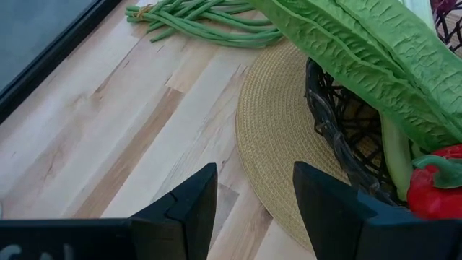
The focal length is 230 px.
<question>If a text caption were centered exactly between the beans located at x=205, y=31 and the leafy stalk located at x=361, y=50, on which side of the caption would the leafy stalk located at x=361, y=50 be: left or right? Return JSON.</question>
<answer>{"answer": "right"}</answer>
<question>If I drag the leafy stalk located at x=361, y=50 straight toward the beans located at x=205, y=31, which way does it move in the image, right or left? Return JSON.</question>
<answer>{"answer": "left"}</answer>
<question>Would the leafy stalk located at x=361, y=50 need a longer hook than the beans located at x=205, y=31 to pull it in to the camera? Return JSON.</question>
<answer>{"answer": "no"}</answer>
